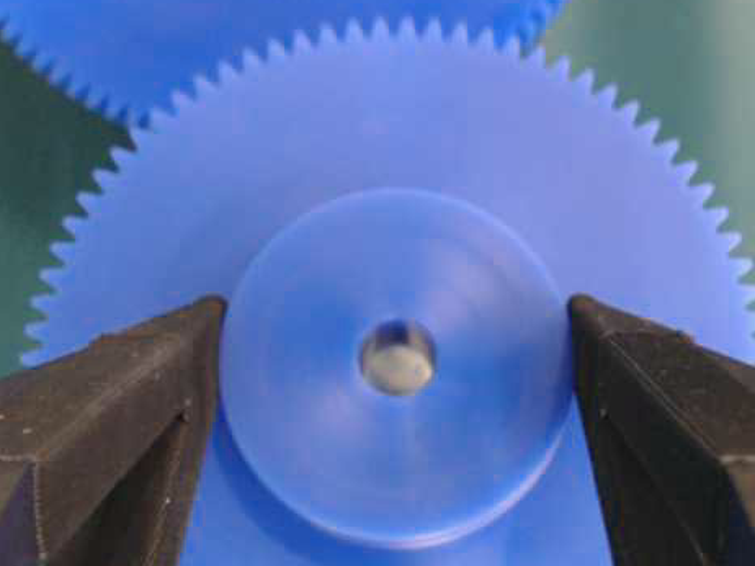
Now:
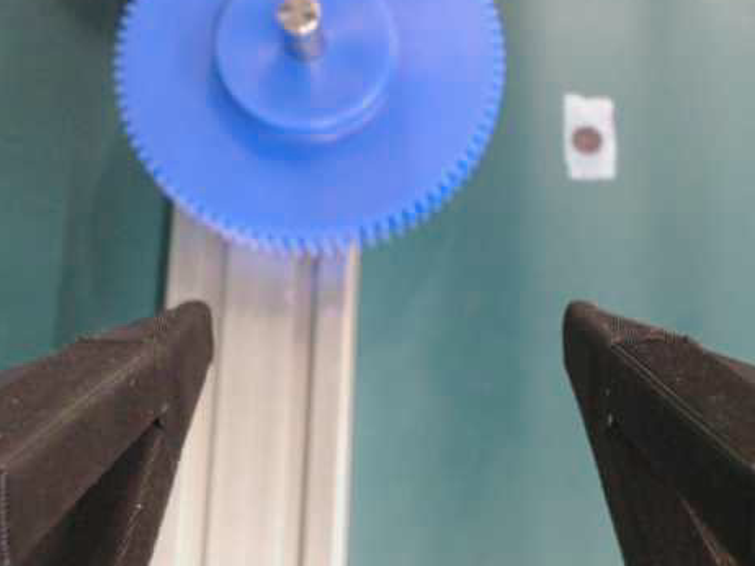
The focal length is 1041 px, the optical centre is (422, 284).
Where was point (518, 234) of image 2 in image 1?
hidden
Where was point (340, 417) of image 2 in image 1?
out of view
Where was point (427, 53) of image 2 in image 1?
hidden
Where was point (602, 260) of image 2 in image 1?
out of view
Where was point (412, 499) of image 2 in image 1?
out of view
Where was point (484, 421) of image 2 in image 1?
out of view
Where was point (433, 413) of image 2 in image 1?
out of view
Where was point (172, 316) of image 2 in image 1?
on the gripper
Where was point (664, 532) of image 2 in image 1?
on the gripper
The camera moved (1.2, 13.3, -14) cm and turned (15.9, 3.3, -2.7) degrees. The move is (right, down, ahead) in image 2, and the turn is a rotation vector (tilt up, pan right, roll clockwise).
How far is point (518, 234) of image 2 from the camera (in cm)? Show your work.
Match in image 1: hidden, so can't triangulate
Estimated depth ≈ 35.7 cm
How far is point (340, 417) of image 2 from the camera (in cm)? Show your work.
Match in image 1: out of view, so can't triangulate
Estimated depth ≈ 34.1 cm
